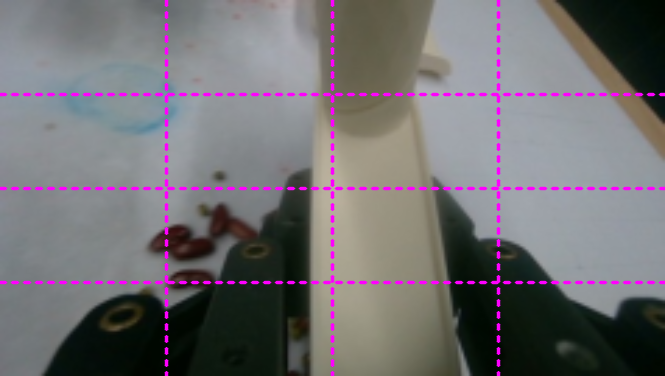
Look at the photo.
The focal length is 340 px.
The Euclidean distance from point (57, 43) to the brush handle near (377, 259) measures 200 mm.
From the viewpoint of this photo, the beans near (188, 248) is 131 mm away.
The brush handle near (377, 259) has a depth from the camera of 75 mm.
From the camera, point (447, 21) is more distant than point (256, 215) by 156 mm.
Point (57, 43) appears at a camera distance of 173 mm.
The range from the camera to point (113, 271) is 123 mm.
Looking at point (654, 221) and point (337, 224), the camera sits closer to point (337, 224).
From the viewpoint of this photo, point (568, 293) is 175 mm away.
